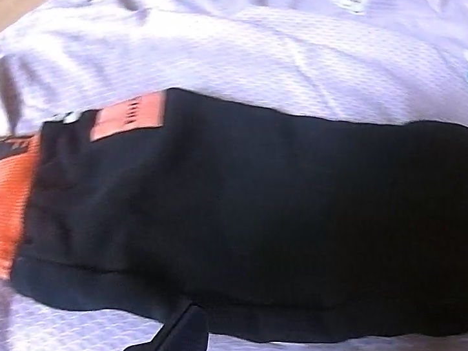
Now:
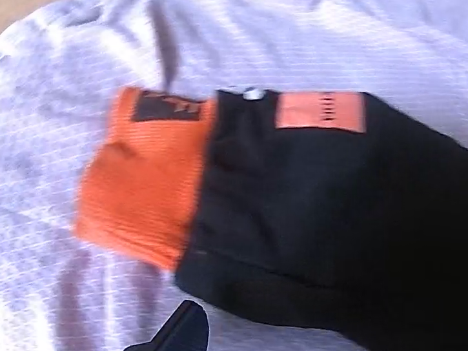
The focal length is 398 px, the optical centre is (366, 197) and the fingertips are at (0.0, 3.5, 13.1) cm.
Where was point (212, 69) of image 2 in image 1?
[48, 104]
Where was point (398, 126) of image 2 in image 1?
[205, 110]
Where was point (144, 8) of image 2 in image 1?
out of view
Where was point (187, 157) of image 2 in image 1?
[19, 185]
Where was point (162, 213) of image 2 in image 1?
[0, 234]
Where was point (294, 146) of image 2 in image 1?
[104, 153]
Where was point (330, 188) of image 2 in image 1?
[128, 183]
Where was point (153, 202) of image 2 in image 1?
out of view
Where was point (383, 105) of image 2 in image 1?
[192, 94]
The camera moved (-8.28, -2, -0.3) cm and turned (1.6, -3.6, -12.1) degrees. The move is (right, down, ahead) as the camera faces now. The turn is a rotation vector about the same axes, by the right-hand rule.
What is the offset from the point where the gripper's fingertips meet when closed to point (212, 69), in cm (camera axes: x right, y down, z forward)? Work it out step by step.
Match in image 1: (48, 104)
Lens distortion: too large to triangulate
Depth by eye ~ 19.6 cm
Right of the camera ~ -8.4 cm
Down from the camera ~ -6.9 cm
Offset = (right, down, depth) - fingertips = (-8.4, -6.9, 19.6) - (0.0, 3.5, 13.1) = (-8.4, -10.4, 6.5) cm
Between the fingers? no
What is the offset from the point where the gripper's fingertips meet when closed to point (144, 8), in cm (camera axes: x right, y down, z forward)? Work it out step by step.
Match in image 1: out of view, so can't triangulate
Depth by eye ~ 18.1 cm
Right of the camera ~ -12.5 cm
Down from the camera ~ -10.7 cm
Offset = (right, down, depth) - fingertips = (-12.5, -10.7, 18.1) - (0.0, 3.5, 13.1) = (-12.5, -14.2, 5.0) cm
Between the fingers? no
